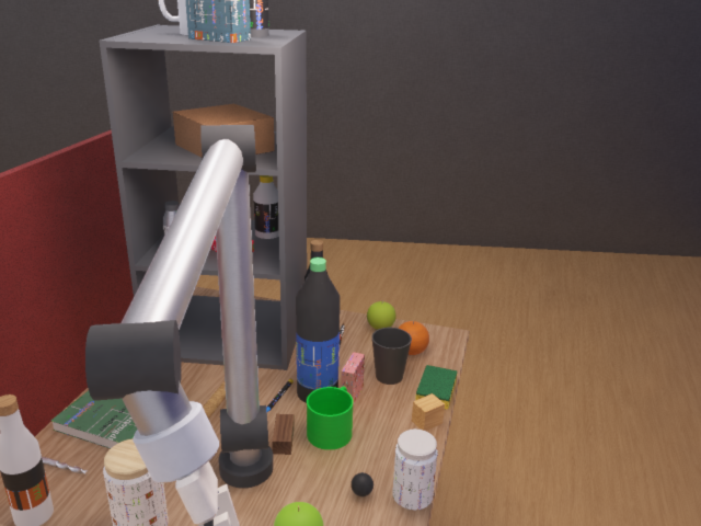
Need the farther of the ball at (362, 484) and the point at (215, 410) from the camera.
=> Probably the point at (215, 410).
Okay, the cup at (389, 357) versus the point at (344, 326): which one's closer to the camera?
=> The cup at (389, 357) is closer.
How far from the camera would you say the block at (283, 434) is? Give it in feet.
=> About 4.0 ft from the camera.
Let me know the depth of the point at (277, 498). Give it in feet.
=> Looks like 3.7 ft.
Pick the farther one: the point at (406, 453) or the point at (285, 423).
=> I think the point at (285, 423).
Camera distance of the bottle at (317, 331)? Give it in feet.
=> 4.2 ft, roughly.
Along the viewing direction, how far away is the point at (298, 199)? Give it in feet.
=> The depth is 4.8 ft.
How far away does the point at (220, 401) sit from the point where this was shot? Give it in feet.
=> Approximately 4.3 ft.
